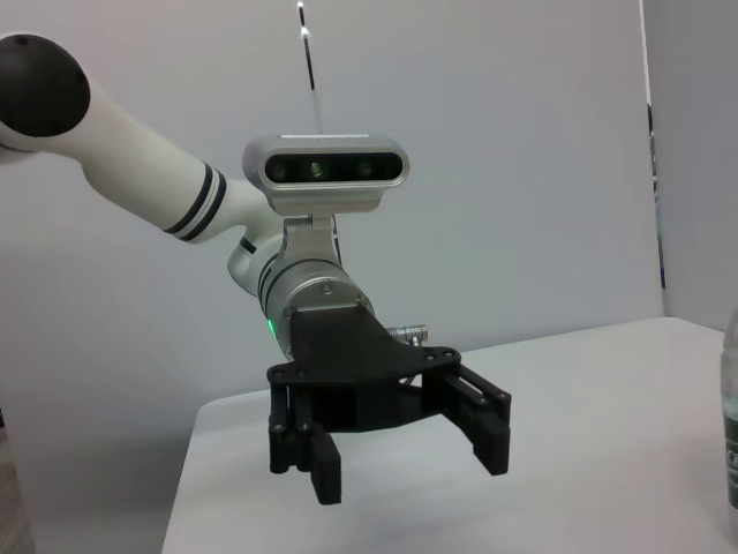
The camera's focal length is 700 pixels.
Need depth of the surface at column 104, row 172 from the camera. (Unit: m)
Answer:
About 0.386 m.
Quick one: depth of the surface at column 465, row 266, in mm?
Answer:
About 877 mm.
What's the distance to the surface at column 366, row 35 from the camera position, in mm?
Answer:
About 818 mm.
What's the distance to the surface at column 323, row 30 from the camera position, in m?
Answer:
About 0.812 m.
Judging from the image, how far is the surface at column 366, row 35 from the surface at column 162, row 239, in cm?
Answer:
About 33.6 cm.
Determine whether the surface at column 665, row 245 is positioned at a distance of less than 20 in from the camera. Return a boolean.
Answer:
False
